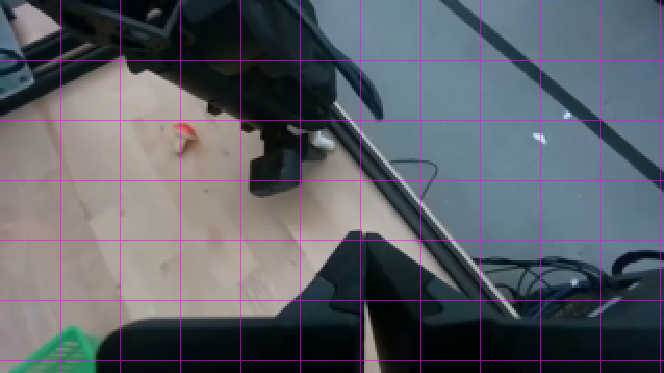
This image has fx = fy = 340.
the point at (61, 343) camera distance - 29.7cm
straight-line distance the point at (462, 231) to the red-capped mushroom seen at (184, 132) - 109.1cm
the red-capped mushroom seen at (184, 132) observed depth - 41.4cm
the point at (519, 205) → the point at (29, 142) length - 139.8cm
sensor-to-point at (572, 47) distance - 155.7cm
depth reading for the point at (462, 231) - 125.2cm
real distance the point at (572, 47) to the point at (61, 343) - 201.5cm
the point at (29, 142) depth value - 43.4cm
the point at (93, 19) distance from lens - 20.4cm
